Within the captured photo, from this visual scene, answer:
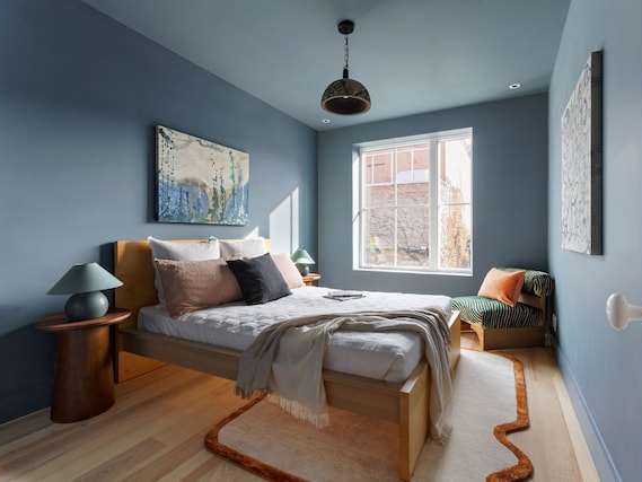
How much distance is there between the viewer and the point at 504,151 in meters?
3.83

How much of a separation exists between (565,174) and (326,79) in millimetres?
2314

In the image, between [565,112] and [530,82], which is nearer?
[565,112]

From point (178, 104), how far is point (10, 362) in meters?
2.23

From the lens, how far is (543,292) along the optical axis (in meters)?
3.17

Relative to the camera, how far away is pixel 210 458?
67.6 inches

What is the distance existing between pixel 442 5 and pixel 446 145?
223 cm

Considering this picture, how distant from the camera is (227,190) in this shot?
347 centimetres

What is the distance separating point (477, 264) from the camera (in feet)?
13.2

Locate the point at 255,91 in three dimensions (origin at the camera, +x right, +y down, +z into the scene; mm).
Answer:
(-712, -1637, 3776)

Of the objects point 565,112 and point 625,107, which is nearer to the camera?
point 625,107

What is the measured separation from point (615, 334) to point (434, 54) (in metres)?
2.56

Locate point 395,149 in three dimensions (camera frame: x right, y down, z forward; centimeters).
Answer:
(106, -129, 477)

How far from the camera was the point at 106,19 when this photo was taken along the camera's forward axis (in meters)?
2.53

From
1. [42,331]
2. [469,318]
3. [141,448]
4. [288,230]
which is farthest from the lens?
[288,230]

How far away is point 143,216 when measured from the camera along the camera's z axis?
2817 millimetres

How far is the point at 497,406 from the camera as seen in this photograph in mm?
2142

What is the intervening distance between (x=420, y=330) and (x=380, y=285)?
2.81 metres

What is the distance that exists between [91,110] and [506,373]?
12.0 ft

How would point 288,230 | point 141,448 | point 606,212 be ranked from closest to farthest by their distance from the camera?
point 606,212 < point 141,448 < point 288,230

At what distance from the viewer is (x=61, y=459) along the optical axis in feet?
5.73

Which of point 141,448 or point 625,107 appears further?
point 141,448

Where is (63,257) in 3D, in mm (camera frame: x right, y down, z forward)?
(-1702, 113, 2330)
